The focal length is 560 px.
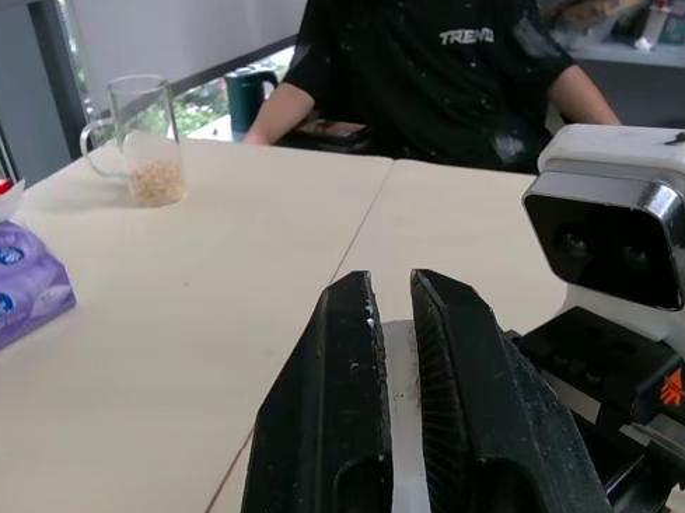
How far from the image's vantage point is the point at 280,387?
7.2 cm

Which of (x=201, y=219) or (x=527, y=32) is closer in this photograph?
(x=201, y=219)

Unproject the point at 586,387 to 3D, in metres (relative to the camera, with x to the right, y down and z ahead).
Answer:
(0.067, 0.036, 0.151)

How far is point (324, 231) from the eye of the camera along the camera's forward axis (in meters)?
0.53

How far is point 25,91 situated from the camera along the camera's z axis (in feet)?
2.85

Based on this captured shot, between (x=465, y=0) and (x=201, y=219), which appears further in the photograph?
(x=465, y=0)

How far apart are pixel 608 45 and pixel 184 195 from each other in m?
1.23

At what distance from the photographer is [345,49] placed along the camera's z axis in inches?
41.94

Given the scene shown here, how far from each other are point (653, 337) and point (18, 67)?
38.13 inches

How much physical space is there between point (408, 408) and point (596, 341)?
102 millimetres

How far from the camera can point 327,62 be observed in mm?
1081

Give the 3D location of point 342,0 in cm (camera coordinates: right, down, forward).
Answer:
(0.0, -49.8, 106.6)

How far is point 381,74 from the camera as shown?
1052mm

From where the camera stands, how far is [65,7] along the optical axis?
826 mm

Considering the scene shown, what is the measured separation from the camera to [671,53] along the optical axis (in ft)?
4.29

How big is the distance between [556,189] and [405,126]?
36.23 inches

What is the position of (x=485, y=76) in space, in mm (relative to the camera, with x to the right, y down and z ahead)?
(270, -341, 1040)

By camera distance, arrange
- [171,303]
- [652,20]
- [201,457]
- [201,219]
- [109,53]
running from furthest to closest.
1. [652,20]
2. [109,53]
3. [201,219]
4. [171,303]
5. [201,457]

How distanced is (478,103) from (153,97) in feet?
2.24

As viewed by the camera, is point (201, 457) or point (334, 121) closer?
point (201, 457)

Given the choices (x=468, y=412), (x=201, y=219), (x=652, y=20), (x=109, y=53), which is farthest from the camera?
(x=652, y=20)

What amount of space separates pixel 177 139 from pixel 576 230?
48.8 cm

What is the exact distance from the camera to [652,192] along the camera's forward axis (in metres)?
0.13
